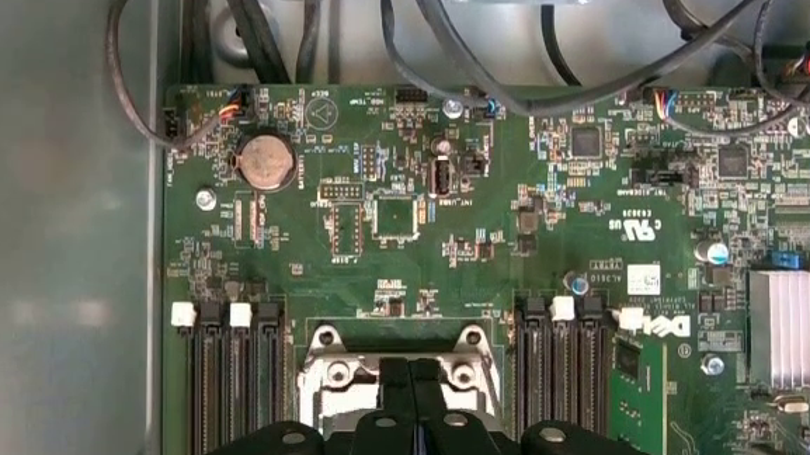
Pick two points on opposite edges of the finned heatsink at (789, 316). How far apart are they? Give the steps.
Actual size ~ 4.4 cm
Edge pixels: (789, 271), (789, 391)
Size in pixels = 391 - 271 = 120 px
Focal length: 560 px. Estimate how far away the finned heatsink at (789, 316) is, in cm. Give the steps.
Distance from the camera = focal length * actual size / size in pixels = 560 * 4.4 / 120 = 20.5 cm
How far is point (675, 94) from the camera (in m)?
0.197
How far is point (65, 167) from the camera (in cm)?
15.0
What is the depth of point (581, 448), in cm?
10.3
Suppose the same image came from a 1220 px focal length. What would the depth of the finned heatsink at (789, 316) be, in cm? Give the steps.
Distance from the camera = focal length * actual size / size in pixels = 1220 * 4.4 / 120 = 44.7 cm
